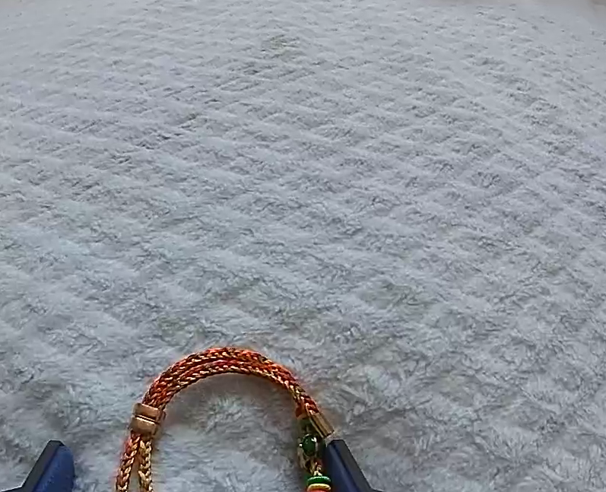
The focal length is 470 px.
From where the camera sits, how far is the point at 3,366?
0.113 metres

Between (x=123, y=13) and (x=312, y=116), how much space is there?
0.199 meters

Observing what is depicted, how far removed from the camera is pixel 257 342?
12.6 cm

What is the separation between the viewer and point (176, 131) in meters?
0.192

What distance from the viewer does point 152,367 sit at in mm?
118

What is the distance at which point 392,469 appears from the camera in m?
0.105

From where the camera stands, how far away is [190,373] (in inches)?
4.53

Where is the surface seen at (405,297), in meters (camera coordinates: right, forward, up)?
(0.032, 0.141, -0.015)

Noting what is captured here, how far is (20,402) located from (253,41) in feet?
0.754

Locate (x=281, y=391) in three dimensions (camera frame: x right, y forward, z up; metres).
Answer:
(-0.005, 0.116, -0.037)

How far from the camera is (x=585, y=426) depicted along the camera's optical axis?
0.117m

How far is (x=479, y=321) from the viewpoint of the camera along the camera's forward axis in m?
0.138

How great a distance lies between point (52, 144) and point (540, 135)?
0.776 ft

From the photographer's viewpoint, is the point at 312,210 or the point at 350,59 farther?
the point at 350,59

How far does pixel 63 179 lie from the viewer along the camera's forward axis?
6.65 inches

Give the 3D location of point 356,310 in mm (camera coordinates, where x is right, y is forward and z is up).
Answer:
(16, 136, -18)

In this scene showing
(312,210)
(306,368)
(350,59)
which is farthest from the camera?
(350,59)

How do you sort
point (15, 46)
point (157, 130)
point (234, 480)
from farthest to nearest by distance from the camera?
point (15, 46) → point (157, 130) → point (234, 480)

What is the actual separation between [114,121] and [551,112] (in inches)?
9.24

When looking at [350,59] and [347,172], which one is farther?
[350,59]

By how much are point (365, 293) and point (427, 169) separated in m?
0.072

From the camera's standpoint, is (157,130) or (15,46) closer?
(157,130)

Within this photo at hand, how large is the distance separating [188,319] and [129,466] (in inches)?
1.82
